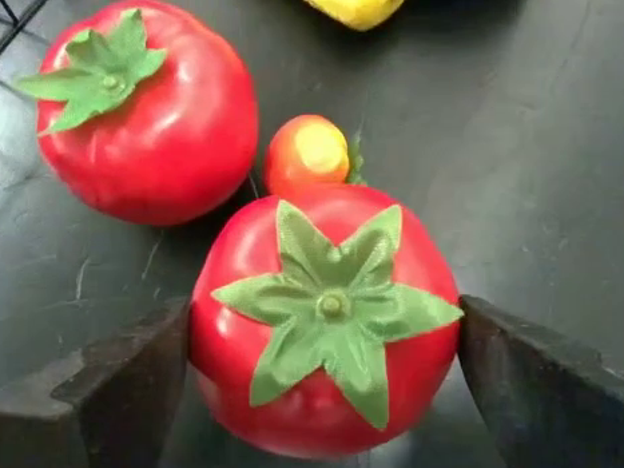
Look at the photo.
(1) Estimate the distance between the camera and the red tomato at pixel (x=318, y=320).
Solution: 9.0 centimetres
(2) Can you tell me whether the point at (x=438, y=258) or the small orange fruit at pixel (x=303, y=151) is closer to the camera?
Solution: the point at (x=438, y=258)
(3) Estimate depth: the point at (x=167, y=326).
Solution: 8.6 centimetres
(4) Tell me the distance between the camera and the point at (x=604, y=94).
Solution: 16.2 centimetres
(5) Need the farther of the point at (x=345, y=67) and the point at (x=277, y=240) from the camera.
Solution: the point at (x=345, y=67)
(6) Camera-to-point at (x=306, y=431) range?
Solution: 9.2 centimetres
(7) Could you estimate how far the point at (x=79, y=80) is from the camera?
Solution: 10.4 centimetres
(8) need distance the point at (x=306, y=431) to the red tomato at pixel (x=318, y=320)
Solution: 2.4 centimetres
